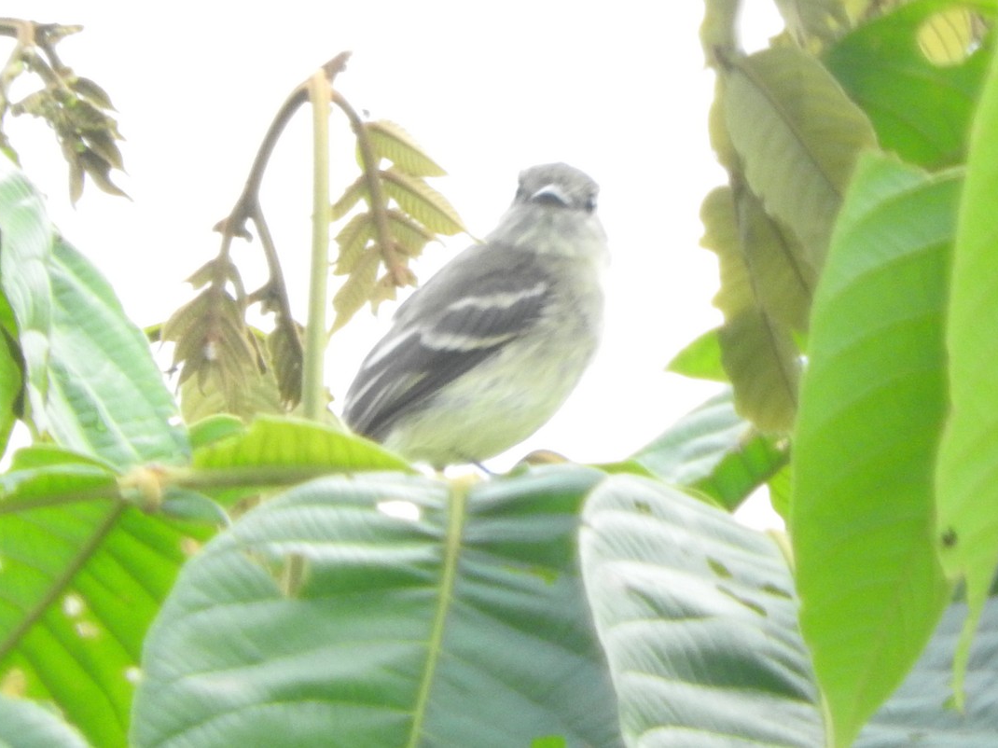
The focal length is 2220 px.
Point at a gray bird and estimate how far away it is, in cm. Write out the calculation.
Position in the image: (492, 330)
Opposite edges: (397, 451), (597, 189)
Apparent span = √((597 - 397)² + (451 - 189)²) = 330 px
Physical span ≈ 7.8 cm
Depth = focal length × physical span / apparent span = 2220 × 7.8 / 330 = 52.5 cm
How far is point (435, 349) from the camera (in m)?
0.524
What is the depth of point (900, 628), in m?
0.185
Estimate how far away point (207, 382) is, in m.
0.253
